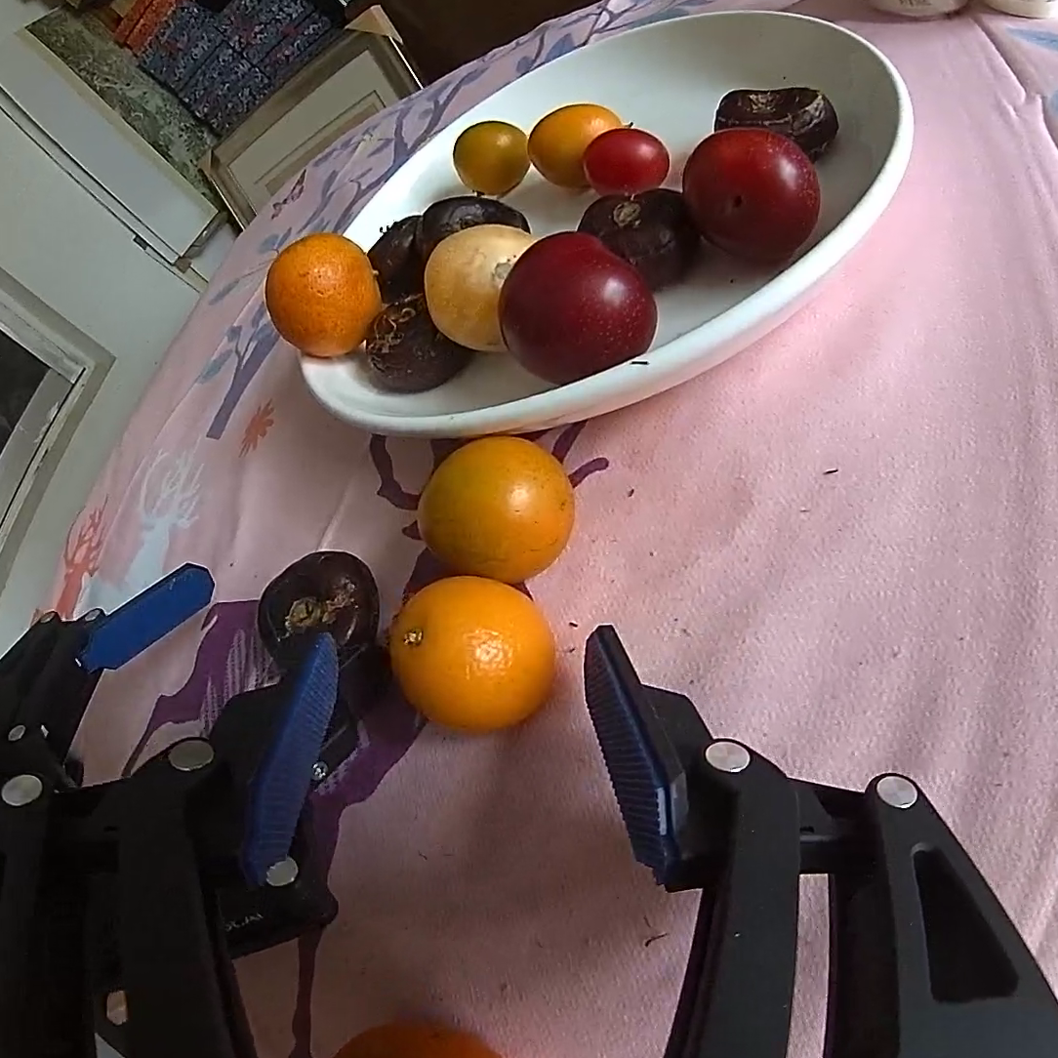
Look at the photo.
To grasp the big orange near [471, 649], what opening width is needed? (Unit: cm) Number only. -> 3.6
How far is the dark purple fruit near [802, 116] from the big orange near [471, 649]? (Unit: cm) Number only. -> 18.5
